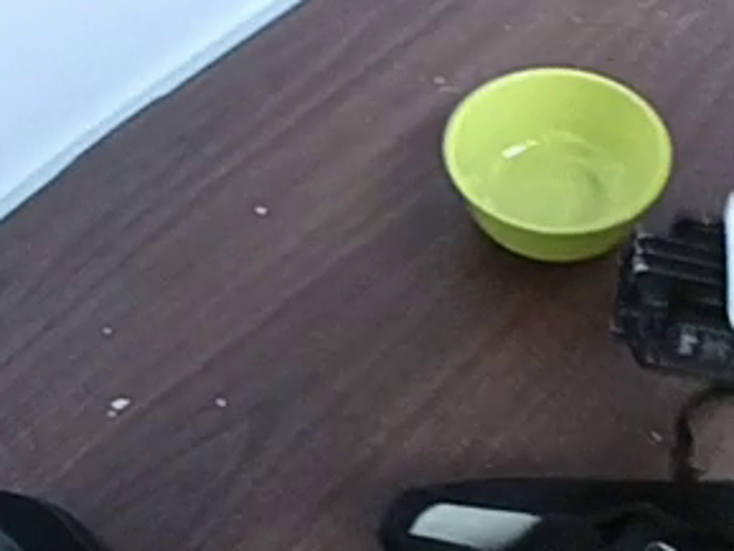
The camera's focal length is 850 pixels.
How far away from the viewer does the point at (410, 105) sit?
That's 52.3 cm.
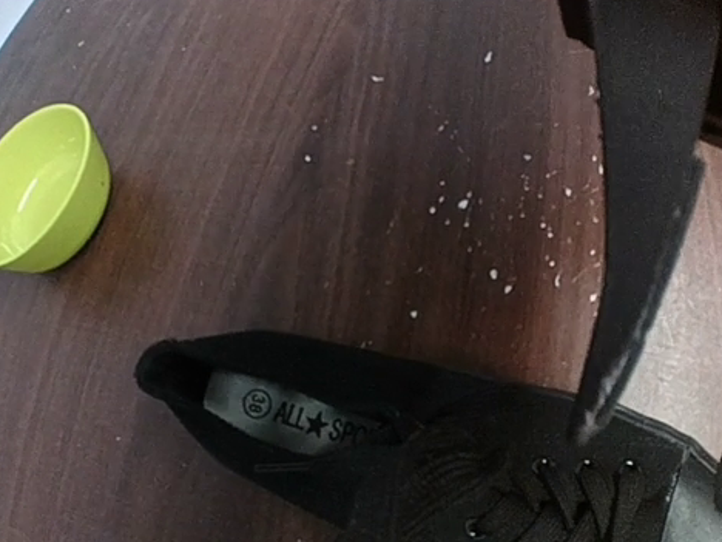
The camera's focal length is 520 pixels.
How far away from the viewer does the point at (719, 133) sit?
That's 9.7 cm.
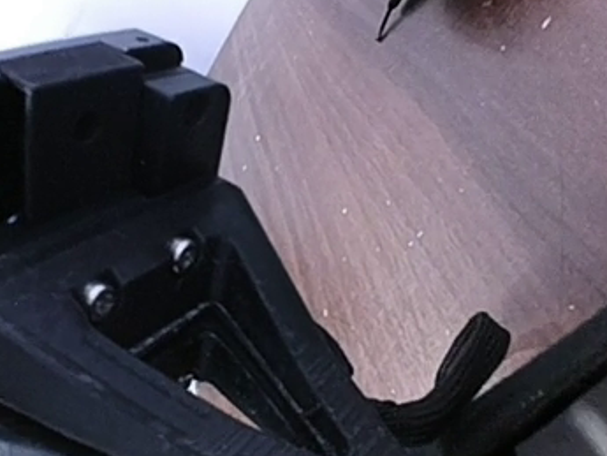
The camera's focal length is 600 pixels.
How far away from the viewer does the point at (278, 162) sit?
That's 35.9 cm.
